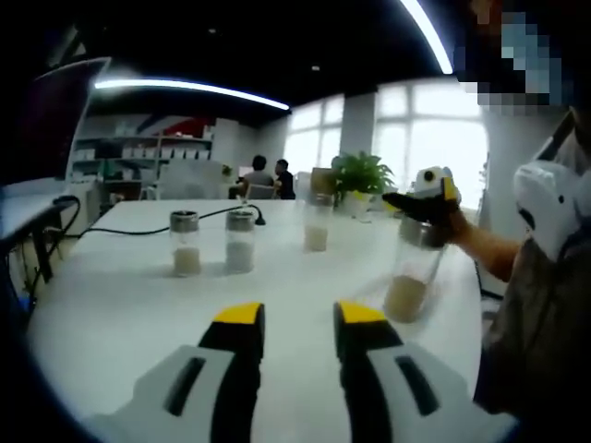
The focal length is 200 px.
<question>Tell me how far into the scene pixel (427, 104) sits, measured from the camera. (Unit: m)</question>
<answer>about 1.885 metres</answer>
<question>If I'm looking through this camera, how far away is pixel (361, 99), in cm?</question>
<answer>about 268.1 centimetres</answer>
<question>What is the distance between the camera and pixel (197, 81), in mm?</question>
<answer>about 2730 millimetres</answer>
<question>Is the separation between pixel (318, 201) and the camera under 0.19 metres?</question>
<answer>no</answer>
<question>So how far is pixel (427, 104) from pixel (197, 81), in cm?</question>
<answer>about 407.2 centimetres</answer>
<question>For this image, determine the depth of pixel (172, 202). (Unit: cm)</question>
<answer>about 82.7 centimetres</answer>
